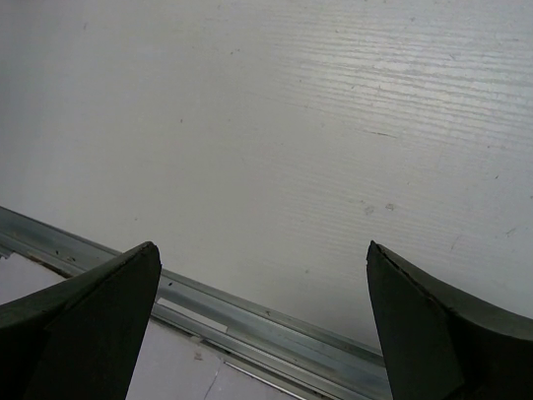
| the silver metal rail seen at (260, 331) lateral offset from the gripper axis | Left 0.01 metres |
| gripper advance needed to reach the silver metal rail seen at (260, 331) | 0.04 metres |
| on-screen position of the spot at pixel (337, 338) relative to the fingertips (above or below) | Below |
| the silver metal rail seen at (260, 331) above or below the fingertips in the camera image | Below |
